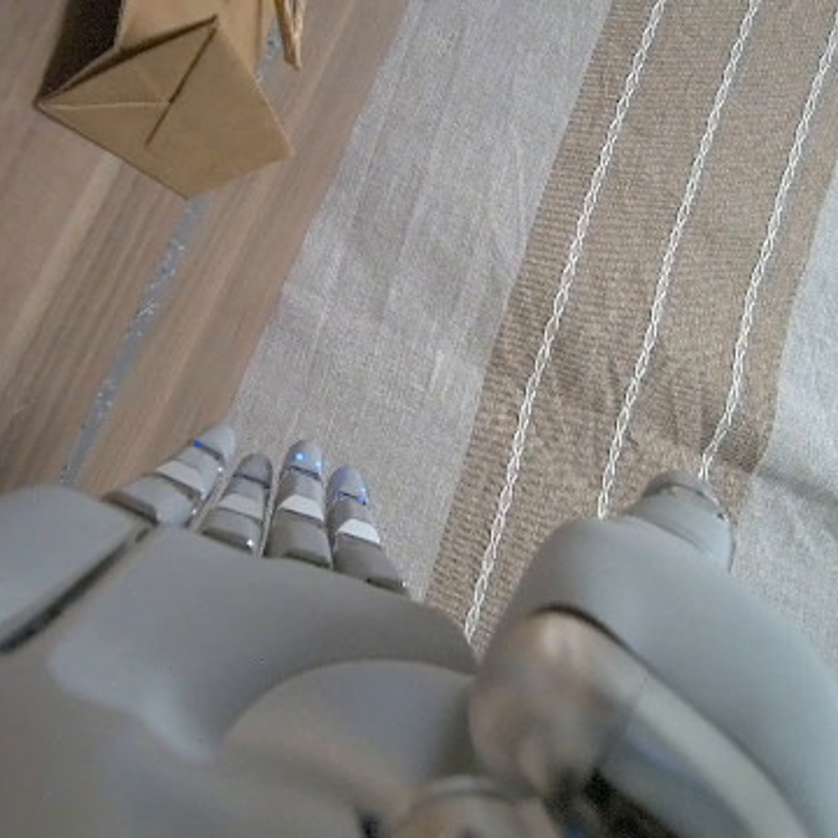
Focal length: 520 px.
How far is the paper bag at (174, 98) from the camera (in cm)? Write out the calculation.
Actual size ~ 8.1 cm
Edge pixels: (40, 98), (266, 98)
Size in pixels = 266 - 40 = 226 px
Distance = focal length * actual size / size in pixels = 520 * 8.1 / 226 = 18.6 cm
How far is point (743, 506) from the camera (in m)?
0.587
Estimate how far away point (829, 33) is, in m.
0.639
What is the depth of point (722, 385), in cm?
58.1
